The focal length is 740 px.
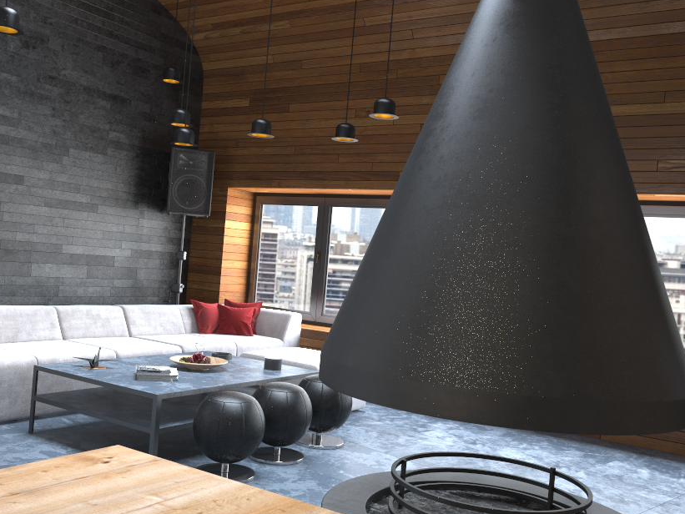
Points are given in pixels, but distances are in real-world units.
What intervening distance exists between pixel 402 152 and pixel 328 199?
1.27 m

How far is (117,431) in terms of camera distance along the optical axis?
485 cm

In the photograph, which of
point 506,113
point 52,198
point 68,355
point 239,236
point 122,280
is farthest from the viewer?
point 239,236

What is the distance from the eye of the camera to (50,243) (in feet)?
22.6

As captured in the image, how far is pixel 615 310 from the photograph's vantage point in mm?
2018

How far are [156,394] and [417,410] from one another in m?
2.42

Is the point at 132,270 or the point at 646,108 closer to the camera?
the point at 646,108

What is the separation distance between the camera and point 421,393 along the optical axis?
6.50 ft

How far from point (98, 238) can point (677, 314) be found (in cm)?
536

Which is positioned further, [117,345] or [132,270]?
[132,270]

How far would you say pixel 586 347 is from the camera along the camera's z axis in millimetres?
1954

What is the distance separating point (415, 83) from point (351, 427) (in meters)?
3.29

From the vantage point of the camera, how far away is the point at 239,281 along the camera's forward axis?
841 cm

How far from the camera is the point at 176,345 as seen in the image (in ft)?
20.2

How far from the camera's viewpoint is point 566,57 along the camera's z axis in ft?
7.44

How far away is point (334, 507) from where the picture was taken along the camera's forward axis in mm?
2462

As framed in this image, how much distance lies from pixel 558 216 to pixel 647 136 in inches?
167

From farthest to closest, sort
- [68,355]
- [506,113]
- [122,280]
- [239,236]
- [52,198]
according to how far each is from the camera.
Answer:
[239,236] → [122,280] → [52,198] → [68,355] → [506,113]

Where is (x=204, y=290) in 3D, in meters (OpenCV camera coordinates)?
(-1.55, 0.38, 8.27)

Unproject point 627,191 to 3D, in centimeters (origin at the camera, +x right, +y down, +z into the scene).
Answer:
(85, -20, 223)

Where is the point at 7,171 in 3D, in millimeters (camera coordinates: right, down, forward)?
(-2957, -754, 6464)

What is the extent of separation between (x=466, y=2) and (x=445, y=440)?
3.72m

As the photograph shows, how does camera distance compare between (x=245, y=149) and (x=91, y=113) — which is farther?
(x=245, y=149)
